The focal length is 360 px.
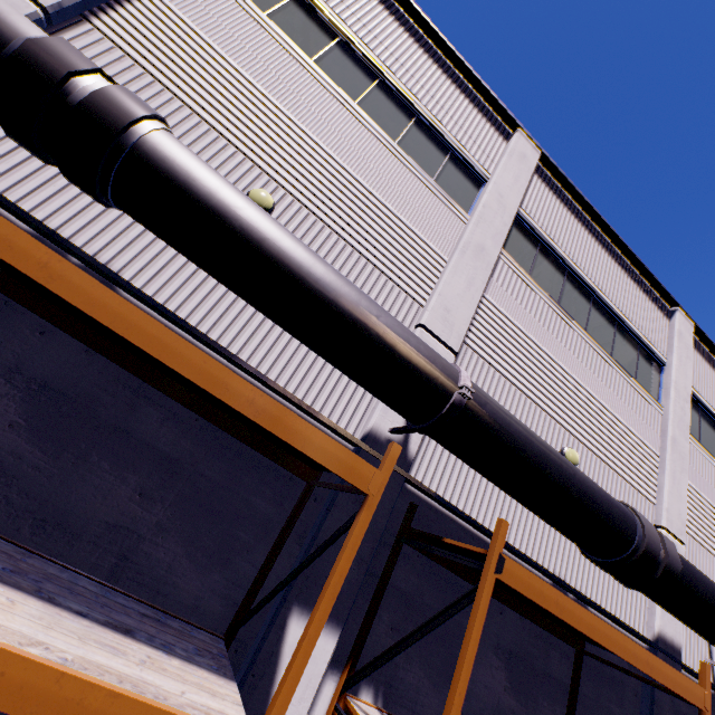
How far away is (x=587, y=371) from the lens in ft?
29.6

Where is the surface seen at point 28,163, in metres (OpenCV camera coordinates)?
(-4.18, -2.46, 4.54)

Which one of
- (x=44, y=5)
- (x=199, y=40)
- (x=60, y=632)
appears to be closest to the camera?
(x=60, y=632)

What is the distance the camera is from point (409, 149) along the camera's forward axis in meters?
8.13

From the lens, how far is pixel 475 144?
9.14m

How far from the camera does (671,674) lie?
491 cm

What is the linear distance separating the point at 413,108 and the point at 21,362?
898 cm

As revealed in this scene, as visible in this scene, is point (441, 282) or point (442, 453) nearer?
point (442, 453)

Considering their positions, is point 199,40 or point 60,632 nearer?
point 60,632

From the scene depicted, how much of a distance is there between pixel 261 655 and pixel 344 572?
7.08 ft

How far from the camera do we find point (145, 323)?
2975 mm

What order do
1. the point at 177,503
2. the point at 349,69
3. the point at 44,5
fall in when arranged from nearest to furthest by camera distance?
the point at 177,503, the point at 44,5, the point at 349,69

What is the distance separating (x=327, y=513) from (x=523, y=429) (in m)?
3.08

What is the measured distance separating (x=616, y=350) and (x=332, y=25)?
427 inches

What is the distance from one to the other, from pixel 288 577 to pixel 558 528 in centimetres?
443

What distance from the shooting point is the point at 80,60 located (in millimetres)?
3557

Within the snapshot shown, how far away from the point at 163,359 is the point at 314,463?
7.93 feet

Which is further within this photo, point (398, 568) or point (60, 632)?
point (398, 568)

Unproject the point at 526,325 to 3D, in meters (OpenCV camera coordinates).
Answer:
(3.95, -0.74, 8.35)

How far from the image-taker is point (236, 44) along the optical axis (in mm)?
6461

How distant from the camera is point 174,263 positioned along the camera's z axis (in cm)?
507

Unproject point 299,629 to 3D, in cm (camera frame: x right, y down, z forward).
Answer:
(-72, 342, 450)

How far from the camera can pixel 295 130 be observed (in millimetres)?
6613
